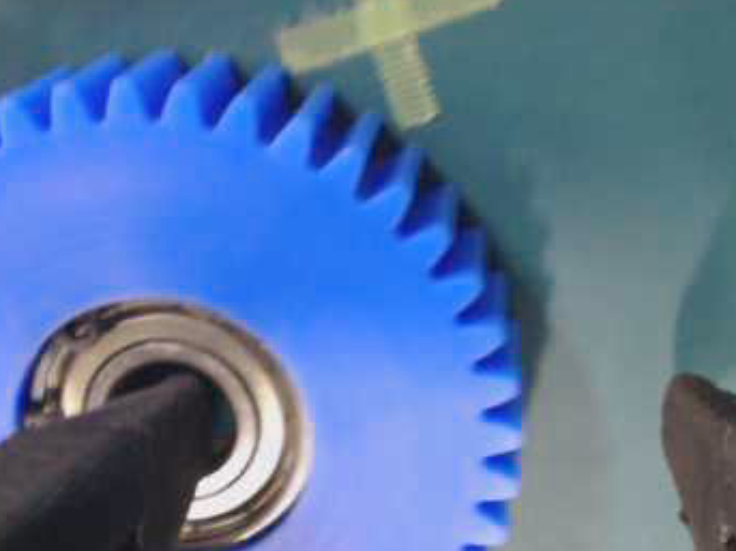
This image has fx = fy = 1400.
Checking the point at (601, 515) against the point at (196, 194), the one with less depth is the point at (196, 194).
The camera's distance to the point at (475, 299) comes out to 16.4cm.
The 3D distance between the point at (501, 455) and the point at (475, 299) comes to 2.0cm.
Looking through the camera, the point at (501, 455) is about 16.7cm away.
